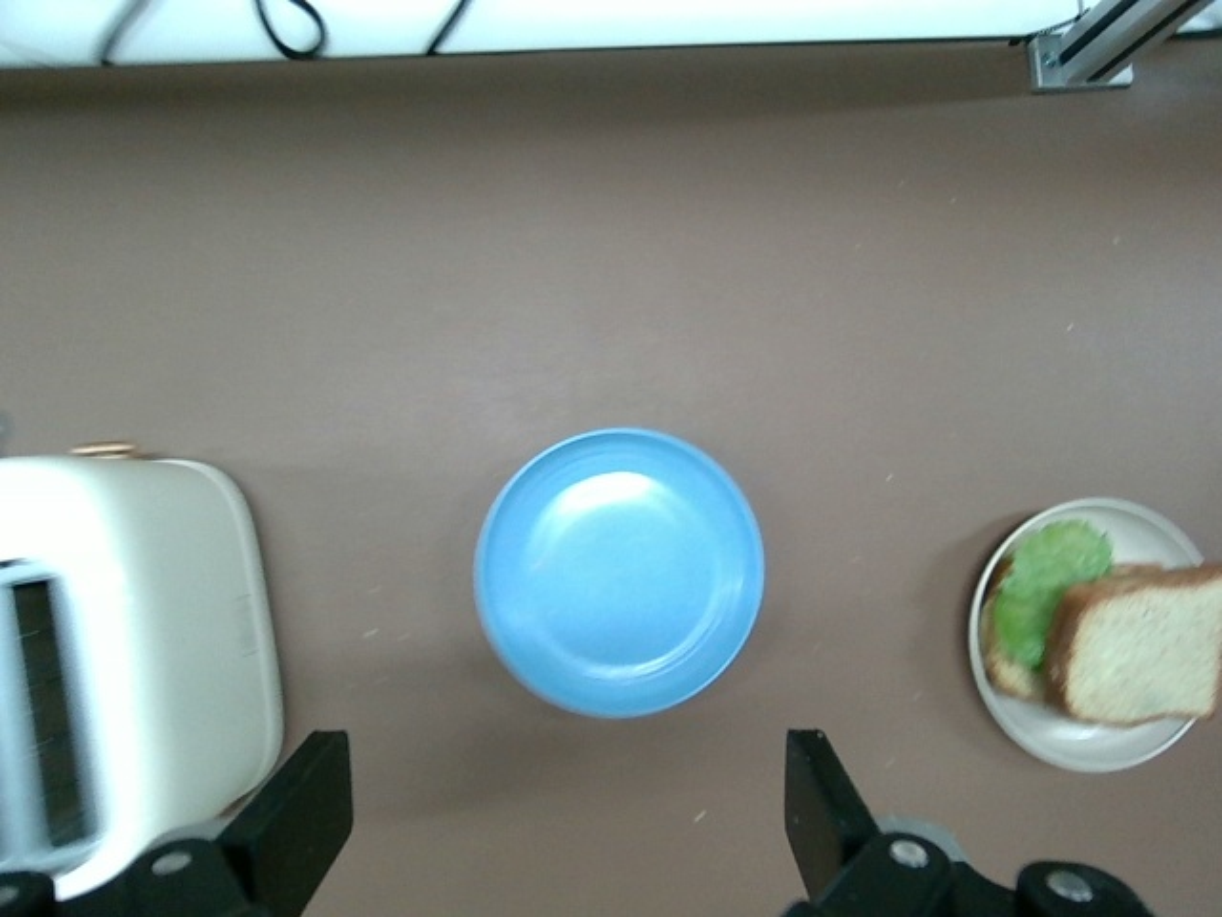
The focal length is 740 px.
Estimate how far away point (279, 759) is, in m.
0.509
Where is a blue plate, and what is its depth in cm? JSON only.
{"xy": [621, 549], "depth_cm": 53.0}
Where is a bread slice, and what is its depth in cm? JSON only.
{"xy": [1135, 640], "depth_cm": 50.6}
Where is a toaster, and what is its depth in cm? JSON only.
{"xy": [142, 715], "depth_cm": 35.7}
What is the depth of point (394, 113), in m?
0.534
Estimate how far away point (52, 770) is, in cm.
36.1
